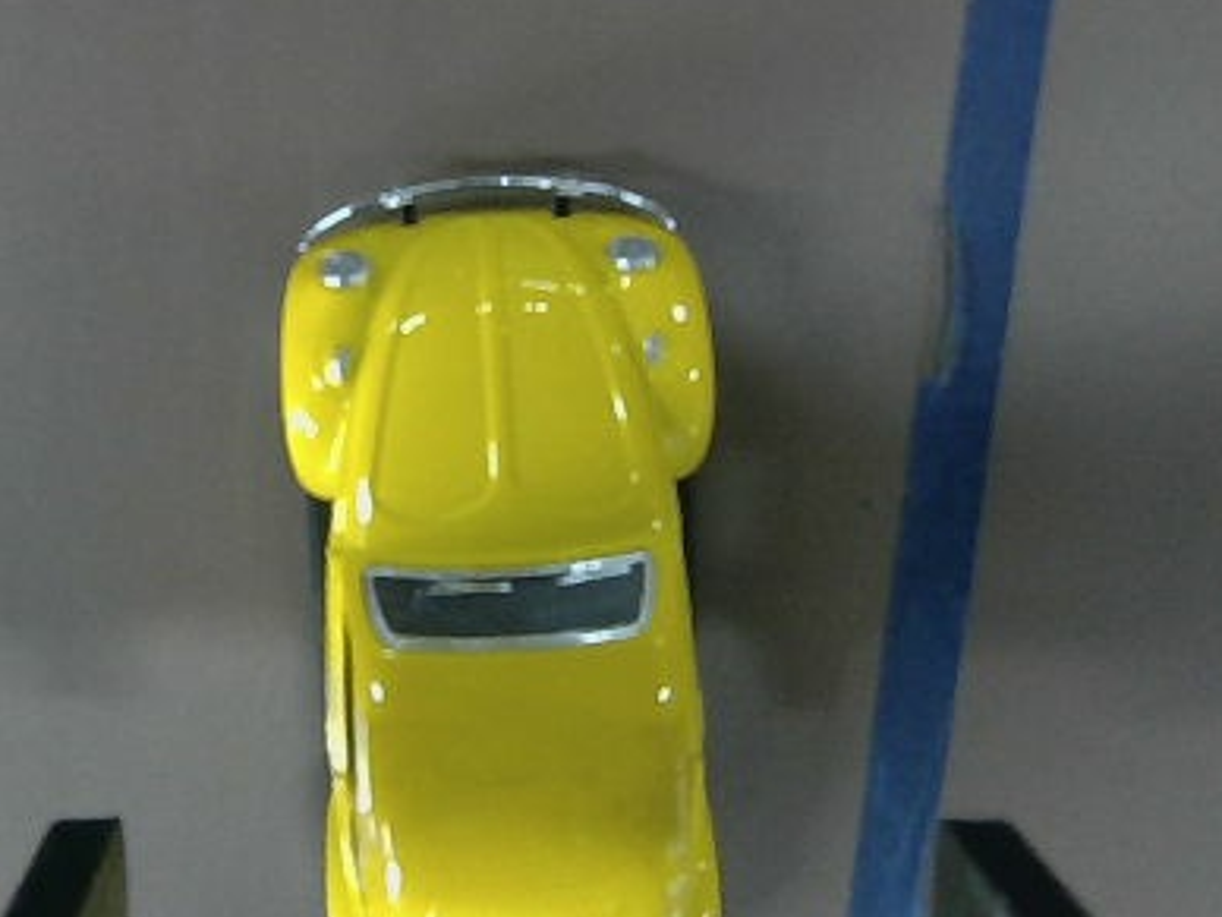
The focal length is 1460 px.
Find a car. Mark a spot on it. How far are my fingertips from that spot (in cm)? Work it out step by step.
Where the fingertips would meet: at (521, 865), depth: about 16.0 cm
Car: at (496, 335), depth: about 15.3 cm
Forward = object depth - fingertip depth = 15.3 - 16.0 = -0.7 cm
Right of the fingertips: about -0.3 cm
Down from the fingertips: about -5.8 cm
Straight-line distance = sqrt(forward^2 + right^2 + down^2) = sqrt((-0.7)^2 + (-0.3)^2 + (-5.8)^2) = 5.8 cm
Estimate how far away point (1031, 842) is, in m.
0.187
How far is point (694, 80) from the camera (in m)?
0.174
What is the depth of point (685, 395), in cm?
15.7
